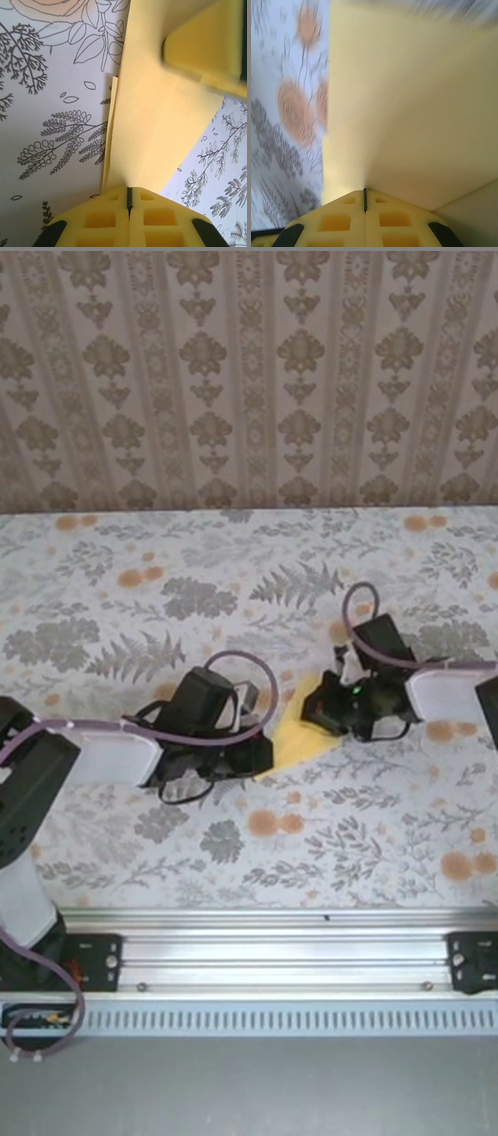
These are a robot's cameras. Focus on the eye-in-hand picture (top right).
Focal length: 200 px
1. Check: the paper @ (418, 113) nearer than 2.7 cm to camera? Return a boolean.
false
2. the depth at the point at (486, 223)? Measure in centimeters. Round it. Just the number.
6
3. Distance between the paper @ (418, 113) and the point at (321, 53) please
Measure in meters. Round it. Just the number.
0.05
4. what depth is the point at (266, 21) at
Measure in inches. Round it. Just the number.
4
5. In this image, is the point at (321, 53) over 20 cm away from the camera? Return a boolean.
false
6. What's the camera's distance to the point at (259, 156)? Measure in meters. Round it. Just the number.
0.20
